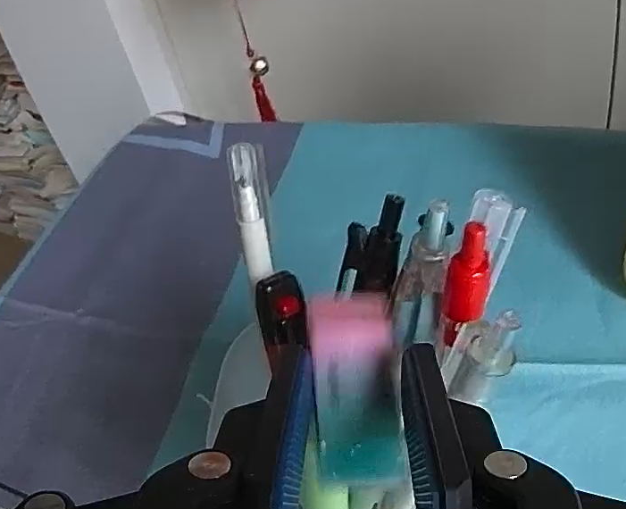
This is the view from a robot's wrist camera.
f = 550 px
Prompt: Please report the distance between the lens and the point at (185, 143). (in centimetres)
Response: 42 centimetres

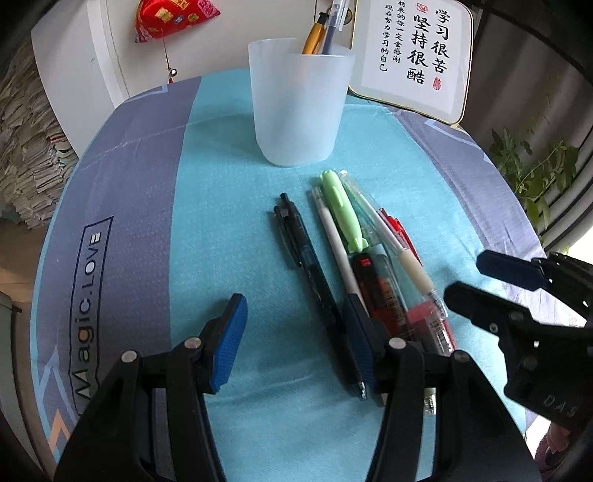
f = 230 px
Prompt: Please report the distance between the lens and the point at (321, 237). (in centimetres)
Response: 15 centimetres

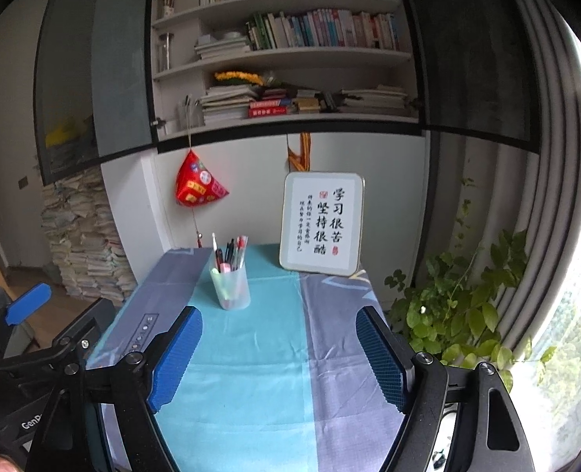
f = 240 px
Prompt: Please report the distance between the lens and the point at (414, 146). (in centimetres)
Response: 77 centimetres

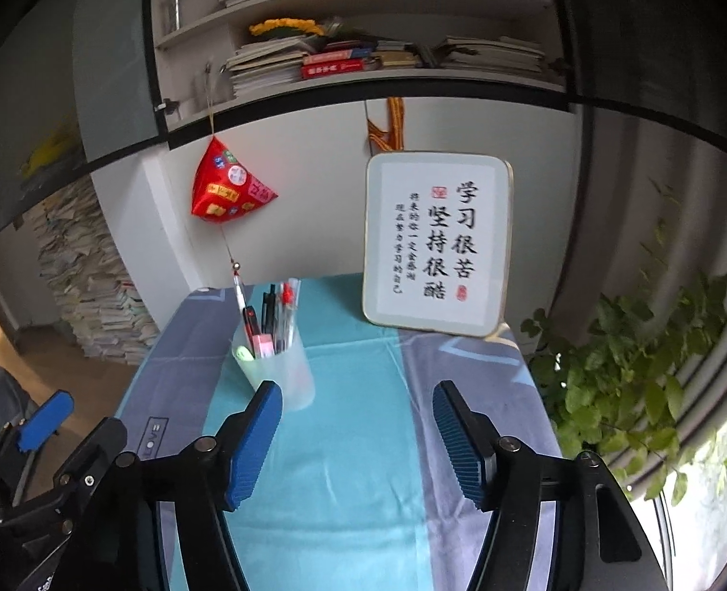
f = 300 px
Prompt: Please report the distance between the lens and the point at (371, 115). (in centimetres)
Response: 55 centimetres

